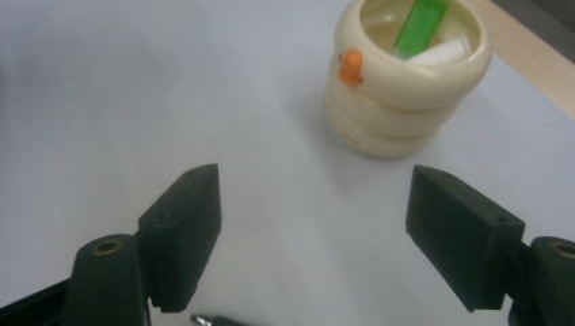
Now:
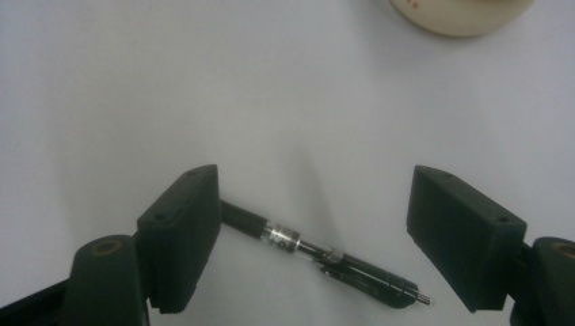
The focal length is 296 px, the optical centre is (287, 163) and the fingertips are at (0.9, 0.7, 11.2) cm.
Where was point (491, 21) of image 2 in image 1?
[412, 145]
